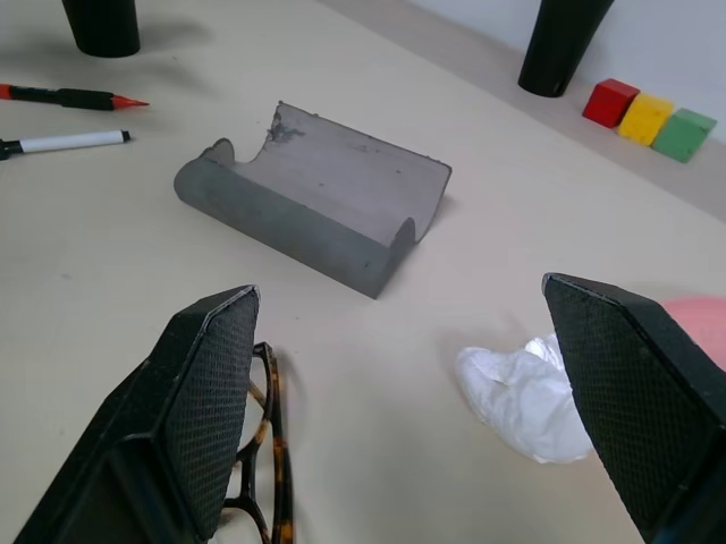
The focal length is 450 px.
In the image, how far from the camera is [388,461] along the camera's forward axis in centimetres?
19.6

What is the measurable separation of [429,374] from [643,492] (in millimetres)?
165

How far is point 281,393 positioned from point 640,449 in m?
0.17

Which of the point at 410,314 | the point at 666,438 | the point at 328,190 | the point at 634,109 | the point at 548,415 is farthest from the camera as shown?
the point at 634,109

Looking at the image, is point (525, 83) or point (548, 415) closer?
point (548, 415)

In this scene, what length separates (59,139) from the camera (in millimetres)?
323

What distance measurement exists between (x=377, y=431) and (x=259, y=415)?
5.4cm

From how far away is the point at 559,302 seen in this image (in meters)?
0.10

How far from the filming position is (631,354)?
0.07m

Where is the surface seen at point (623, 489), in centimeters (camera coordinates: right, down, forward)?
(4.3, 3.6, 7.4)

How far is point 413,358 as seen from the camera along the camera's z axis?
0.24 m

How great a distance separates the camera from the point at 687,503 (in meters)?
0.06

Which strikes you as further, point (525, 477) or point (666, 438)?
point (525, 477)

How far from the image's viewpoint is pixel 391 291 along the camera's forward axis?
0.894 feet

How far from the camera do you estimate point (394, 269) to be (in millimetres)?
286

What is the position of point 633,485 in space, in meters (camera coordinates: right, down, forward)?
(0.044, 0.034, 0.071)

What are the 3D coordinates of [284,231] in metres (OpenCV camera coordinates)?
(-0.046, -0.024, 0.279)

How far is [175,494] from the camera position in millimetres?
62

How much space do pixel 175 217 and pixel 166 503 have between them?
25.9 centimetres

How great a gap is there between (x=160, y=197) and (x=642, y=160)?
463 mm

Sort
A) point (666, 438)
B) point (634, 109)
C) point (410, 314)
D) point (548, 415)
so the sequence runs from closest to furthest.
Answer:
point (666, 438), point (548, 415), point (410, 314), point (634, 109)

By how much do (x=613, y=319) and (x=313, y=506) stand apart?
5.80 inches

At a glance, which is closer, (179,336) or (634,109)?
(179,336)
